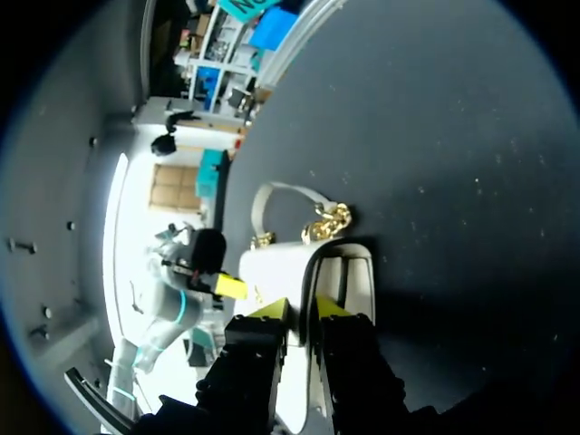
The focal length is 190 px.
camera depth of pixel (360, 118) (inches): 5.1
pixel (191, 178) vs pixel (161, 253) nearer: pixel (161, 253)
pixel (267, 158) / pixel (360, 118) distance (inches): 8.4
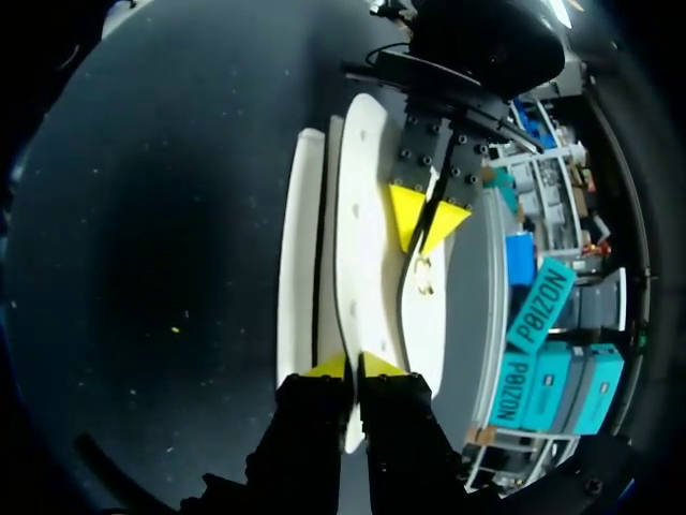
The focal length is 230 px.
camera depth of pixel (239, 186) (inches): 4.3
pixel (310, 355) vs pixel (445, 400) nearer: pixel (310, 355)
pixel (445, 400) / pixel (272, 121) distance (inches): 15.5
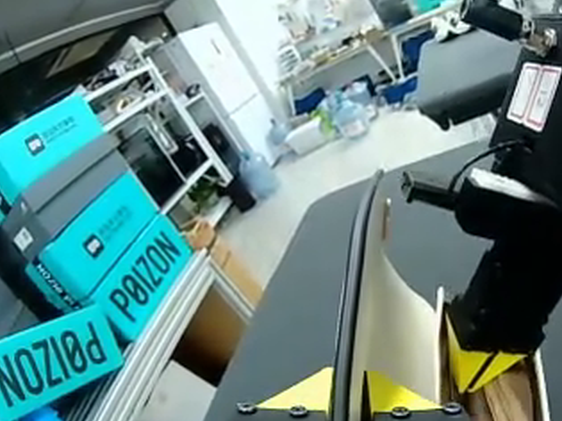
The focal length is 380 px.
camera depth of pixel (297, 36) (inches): 190.4
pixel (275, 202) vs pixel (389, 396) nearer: pixel (389, 396)
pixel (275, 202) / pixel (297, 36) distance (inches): 101.3
